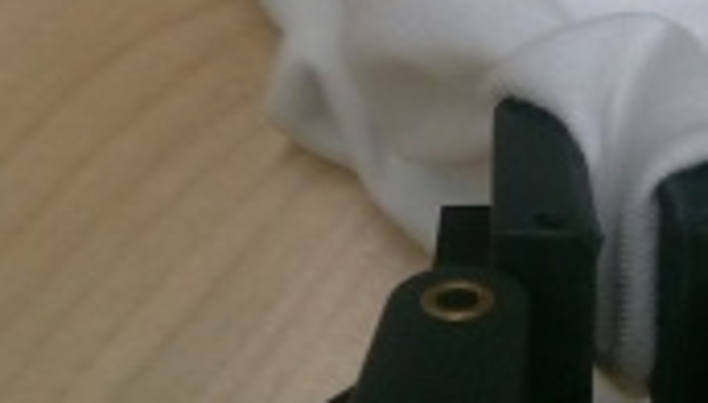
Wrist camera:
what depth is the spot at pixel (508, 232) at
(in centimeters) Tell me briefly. Maybe 7.6 cm.
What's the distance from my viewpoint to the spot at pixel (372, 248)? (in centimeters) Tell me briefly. Around 16.8 cm.
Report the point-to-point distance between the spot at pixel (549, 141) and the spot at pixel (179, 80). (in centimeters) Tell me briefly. Estimated: 11.5 cm.
